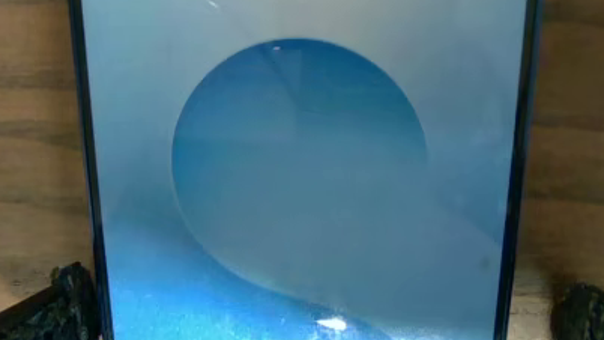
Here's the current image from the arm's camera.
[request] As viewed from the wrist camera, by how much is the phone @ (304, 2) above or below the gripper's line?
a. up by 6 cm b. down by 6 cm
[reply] a
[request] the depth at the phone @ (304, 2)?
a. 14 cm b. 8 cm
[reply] b
